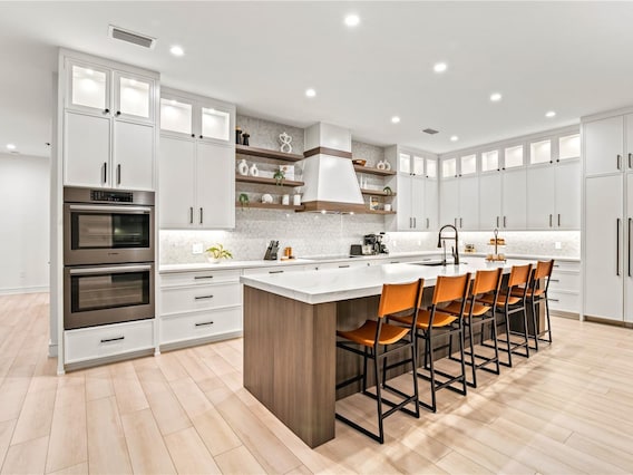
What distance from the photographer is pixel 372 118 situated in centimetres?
524

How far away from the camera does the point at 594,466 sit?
188cm

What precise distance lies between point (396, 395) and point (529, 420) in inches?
35.7

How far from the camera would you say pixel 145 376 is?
325cm

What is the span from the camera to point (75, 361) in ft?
11.1

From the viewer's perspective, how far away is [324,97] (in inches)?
174

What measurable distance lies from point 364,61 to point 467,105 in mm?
1880

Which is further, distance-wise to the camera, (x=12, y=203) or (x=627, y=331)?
(x=12, y=203)

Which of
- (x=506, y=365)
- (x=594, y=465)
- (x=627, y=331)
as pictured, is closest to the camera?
(x=594, y=465)

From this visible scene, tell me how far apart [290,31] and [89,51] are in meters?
1.94

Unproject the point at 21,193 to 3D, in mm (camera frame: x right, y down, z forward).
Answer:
(-6095, -914, 7562)

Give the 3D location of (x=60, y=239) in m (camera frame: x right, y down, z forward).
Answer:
(-2.37, 0.01, 3.38)

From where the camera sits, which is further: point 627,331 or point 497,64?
point 627,331

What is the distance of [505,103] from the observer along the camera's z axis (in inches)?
178

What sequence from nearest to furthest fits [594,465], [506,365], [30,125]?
[594,465], [506,365], [30,125]

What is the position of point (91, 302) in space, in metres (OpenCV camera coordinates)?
(-2.16, 0.63, 3.50)

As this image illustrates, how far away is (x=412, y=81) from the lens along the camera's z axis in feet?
13.0

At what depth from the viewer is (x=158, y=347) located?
3.82 m

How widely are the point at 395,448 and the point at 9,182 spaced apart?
8932mm

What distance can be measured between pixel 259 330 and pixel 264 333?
0.09 m

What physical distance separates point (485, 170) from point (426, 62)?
3.89m

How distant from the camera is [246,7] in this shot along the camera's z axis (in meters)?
2.68

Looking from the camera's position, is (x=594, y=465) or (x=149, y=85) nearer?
(x=594, y=465)
